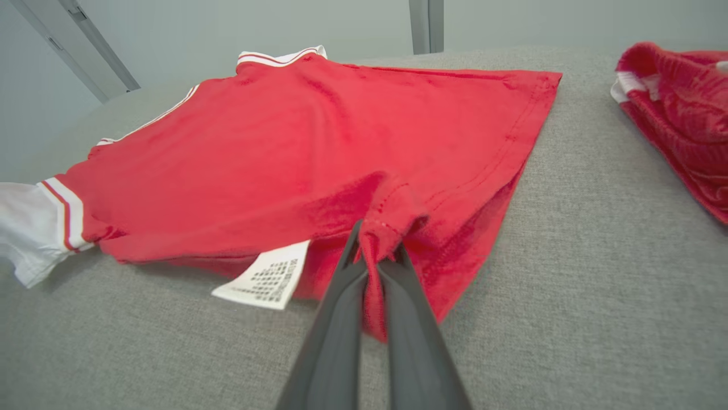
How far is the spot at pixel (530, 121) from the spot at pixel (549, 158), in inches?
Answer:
1.4
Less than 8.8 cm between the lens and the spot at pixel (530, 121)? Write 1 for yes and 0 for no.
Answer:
0
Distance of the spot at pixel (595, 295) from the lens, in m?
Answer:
0.123
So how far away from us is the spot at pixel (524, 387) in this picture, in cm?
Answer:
11.0
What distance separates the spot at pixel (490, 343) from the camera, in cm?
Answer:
12.1
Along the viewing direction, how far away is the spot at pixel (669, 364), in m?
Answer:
0.103
